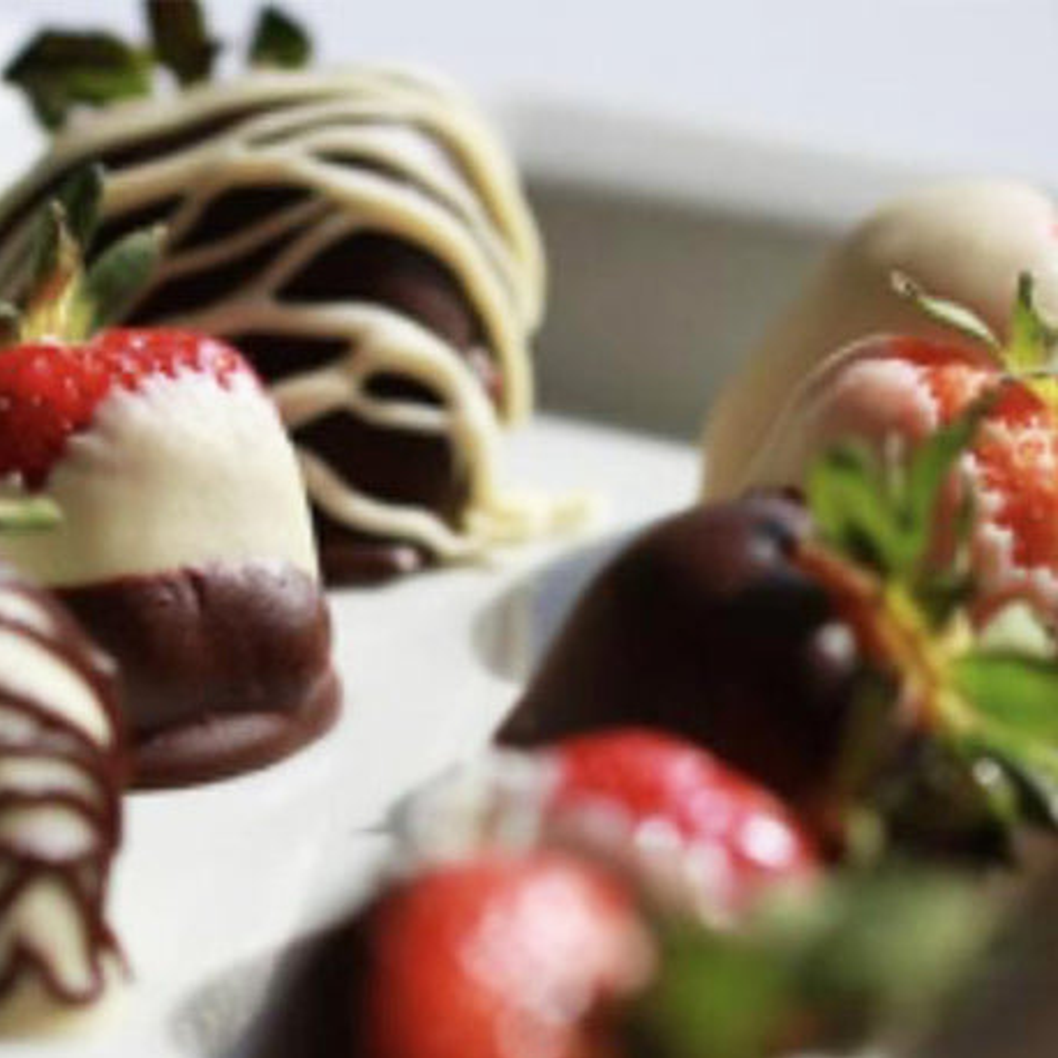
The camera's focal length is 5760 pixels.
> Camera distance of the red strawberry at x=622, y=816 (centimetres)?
Around 40.7 centimetres.
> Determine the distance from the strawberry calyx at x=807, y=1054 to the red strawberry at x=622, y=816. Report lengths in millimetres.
Roughly 23 millimetres.
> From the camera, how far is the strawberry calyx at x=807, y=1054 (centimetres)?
39.6 centimetres, roughly.
